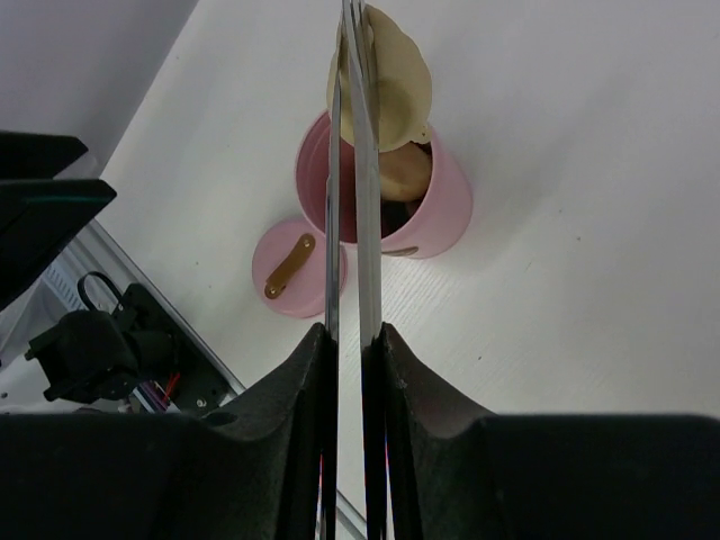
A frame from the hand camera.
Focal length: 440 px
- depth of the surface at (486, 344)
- Approx. 0.408 m
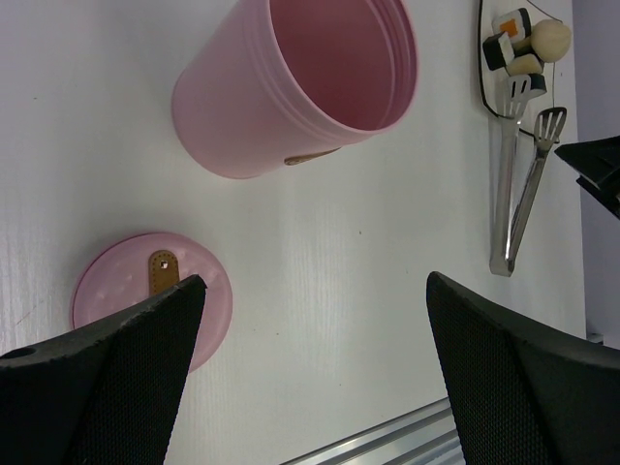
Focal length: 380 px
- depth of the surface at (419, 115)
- Approx. 0.456 m
